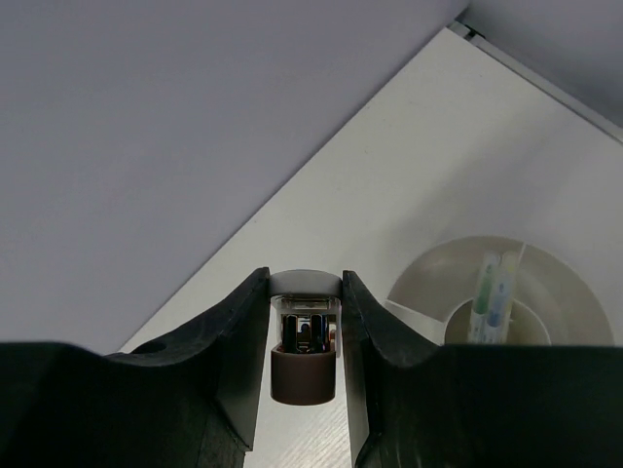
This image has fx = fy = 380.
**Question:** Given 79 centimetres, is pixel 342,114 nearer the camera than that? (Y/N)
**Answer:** Y

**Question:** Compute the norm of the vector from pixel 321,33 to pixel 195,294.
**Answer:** 29.2 centimetres

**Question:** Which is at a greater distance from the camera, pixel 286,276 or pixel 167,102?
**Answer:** pixel 167,102

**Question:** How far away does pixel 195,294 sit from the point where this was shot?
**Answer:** 42.1 centimetres

